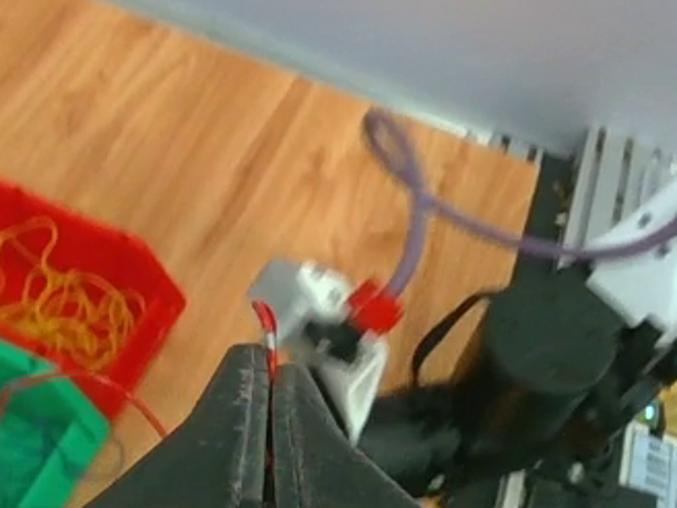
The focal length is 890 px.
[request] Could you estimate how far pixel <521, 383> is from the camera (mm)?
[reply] 389
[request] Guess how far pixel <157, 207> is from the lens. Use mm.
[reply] 777
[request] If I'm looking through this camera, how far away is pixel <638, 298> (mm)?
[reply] 462
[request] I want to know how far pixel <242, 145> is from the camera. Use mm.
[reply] 841
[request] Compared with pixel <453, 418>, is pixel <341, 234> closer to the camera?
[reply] No.
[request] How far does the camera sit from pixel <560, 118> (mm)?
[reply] 961
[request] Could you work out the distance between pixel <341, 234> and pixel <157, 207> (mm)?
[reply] 164
